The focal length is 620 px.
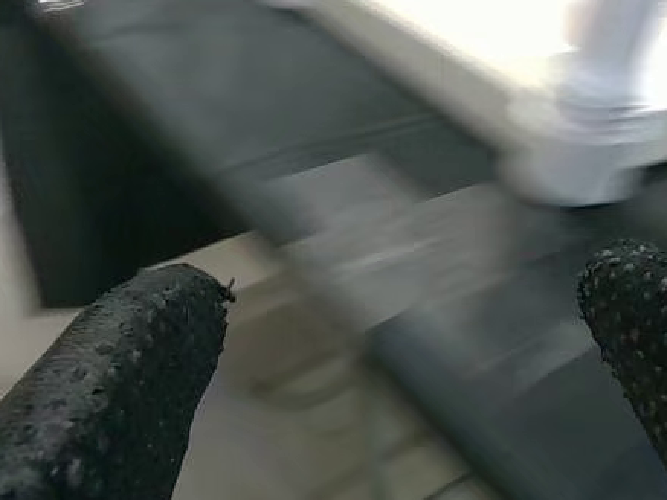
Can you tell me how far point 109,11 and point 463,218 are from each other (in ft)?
1.020

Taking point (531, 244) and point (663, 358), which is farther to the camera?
point (531, 244)

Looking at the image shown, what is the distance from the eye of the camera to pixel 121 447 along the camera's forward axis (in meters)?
0.068

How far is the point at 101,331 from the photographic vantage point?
0.251 feet

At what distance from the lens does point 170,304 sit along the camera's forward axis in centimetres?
8.5

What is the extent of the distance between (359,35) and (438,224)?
0.201 meters

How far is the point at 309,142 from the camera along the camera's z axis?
29.0 centimetres

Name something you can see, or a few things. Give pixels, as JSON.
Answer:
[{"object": "white panel", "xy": [533, 31]}]

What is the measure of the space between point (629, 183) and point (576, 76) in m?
0.060

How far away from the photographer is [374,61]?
38.0 centimetres

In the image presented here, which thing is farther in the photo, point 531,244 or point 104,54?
point 104,54

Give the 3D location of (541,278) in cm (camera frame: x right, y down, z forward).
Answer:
(7.7, 1.0, 22.3)

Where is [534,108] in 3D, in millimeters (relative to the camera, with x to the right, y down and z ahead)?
(91, -64, 269)

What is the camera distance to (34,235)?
80.0 cm

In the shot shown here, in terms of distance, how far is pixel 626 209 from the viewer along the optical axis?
0.254 metres

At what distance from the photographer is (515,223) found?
0.250 meters

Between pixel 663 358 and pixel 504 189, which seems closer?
pixel 663 358

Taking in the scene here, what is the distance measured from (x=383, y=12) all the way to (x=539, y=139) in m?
0.160
